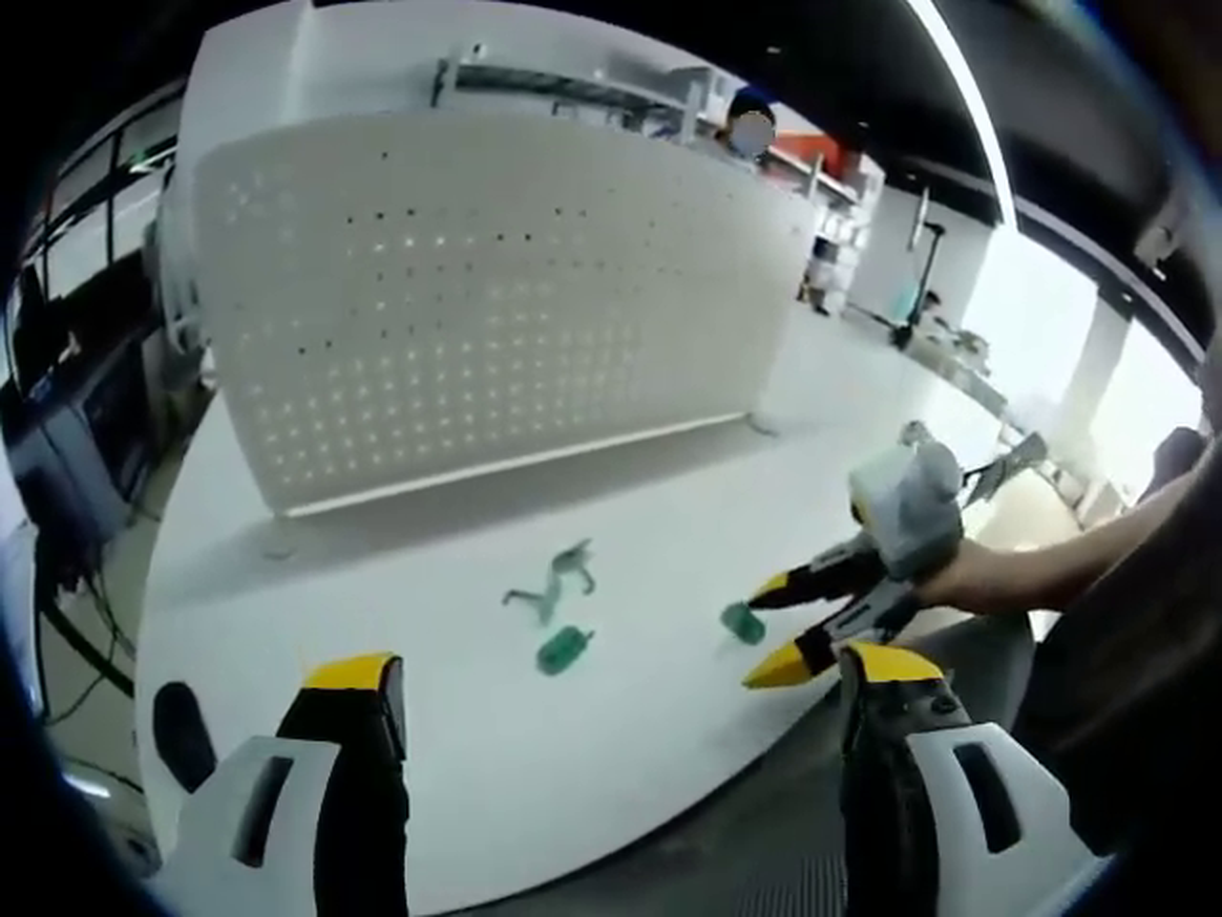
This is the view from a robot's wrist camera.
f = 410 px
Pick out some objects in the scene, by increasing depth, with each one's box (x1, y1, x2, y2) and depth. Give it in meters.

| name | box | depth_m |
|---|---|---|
| white perforated board | [197, 111, 815, 512] | 0.276 |
| green plastic piece | [537, 627, 594, 676] | 0.291 |
| green plastic piece | [720, 602, 766, 646] | 0.332 |
| green plastic piece | [502, 539, 596, 627] | 0.366 |

